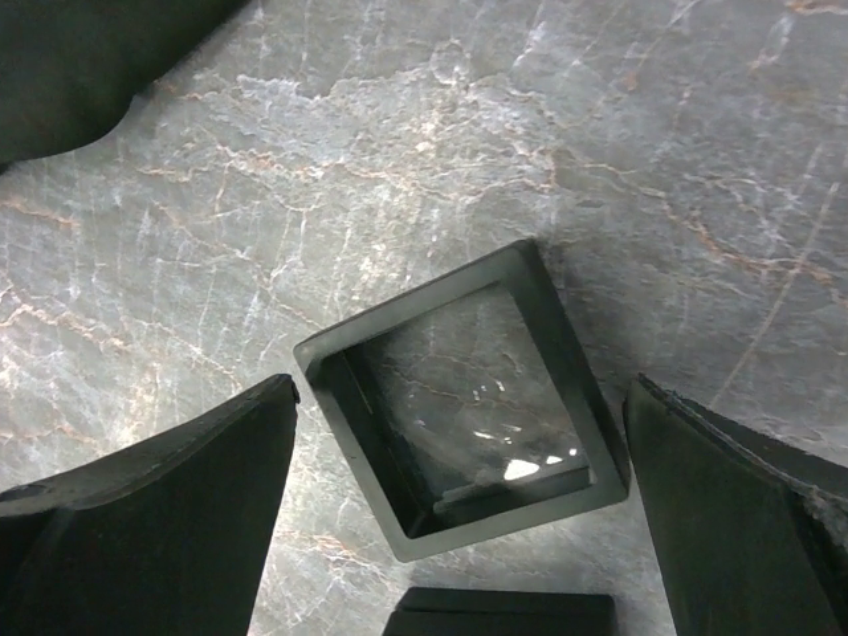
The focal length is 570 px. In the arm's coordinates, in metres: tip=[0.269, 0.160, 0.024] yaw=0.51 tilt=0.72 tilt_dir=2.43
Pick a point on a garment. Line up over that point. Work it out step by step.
Garment: pixel (28, 69)
Spot straight below the gripper: (475, 366)
Gap right in the image: about -0.122 m
Gap up in the image: about 0.082 m
Image right, in the arm's axes = (cos(yaw), sin(yaw)) = (cos(0.51), sin(0.51)) = (0.873, 0.488)
Image up, in the arm's axes = (-sin(yaw), cos(yaw)) = (-0.488, 0.873)
Move = gap right * image right + gap up * image up = -0.122 * (0.873, 0.488) + 0.082 * (-0.488, 0.873) = (-0.147, 0.012) m
Goal = tip + move = (0.269, 0.160) + (-0.147, 0.012) = (0.122, 0.172) m
Distance to move = sqrt((-0.147)^2 + 0.012^2) = 0.147 m
Lined up to begin with (within 0.02 m)? 0.147 >= 0.02, so no
